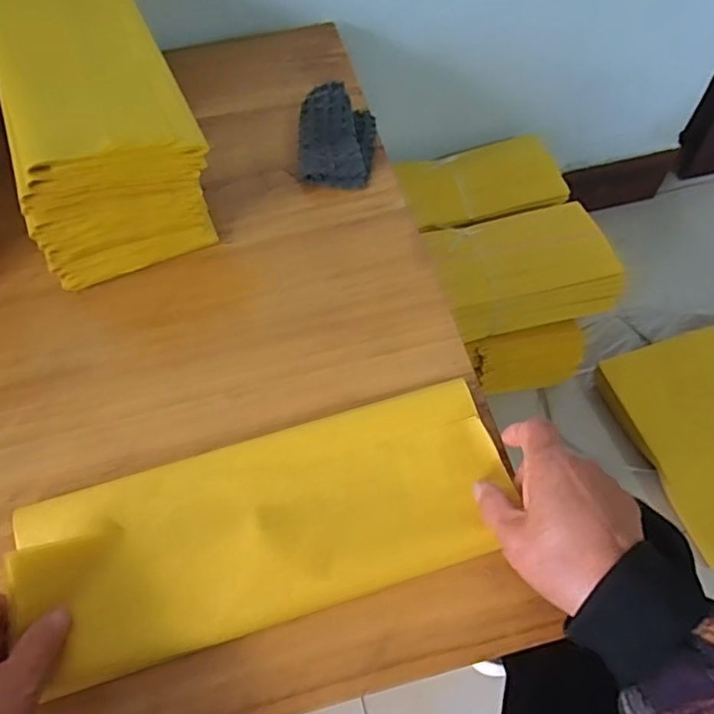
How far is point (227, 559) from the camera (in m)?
0.366
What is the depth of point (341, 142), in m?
0.553
